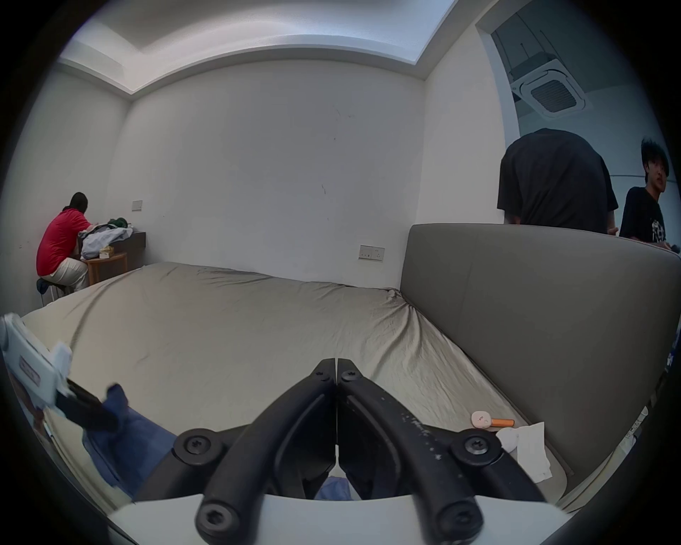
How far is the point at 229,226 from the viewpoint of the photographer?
1.315 meters

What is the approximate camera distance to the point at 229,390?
37.9 cm

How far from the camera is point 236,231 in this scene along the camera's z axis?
4.350ft

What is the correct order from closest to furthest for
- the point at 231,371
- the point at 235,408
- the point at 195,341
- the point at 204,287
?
the point at 235,408 < the point at 231,371 < the point at 195,341 < the point at 204,287

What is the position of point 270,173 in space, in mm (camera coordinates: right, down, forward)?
(-499, -704, 1258)

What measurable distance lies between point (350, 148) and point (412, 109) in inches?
26.04

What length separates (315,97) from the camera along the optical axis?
114.2 centimetres

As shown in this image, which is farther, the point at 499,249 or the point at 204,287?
the point at 204,287

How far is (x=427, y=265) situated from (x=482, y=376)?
65.0cm

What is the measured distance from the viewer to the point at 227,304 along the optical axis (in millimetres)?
830

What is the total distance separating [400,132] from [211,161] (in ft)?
4.815

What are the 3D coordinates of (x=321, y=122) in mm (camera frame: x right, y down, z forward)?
(-142, -1097, 1197)

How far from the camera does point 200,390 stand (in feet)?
1.135

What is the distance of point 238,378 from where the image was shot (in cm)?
42.9

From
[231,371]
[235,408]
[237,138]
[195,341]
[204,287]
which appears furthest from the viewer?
[237,138]

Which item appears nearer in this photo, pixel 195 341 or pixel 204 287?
pixel 195 341

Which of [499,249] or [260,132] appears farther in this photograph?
[260,132]

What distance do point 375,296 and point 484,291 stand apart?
0.768 m

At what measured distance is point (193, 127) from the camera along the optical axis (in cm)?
109.7

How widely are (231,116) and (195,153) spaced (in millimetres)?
409

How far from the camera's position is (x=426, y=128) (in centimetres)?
119.3

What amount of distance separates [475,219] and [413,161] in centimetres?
81.1

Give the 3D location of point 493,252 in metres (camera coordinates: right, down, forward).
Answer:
(0.513, -0.069, 0.547)
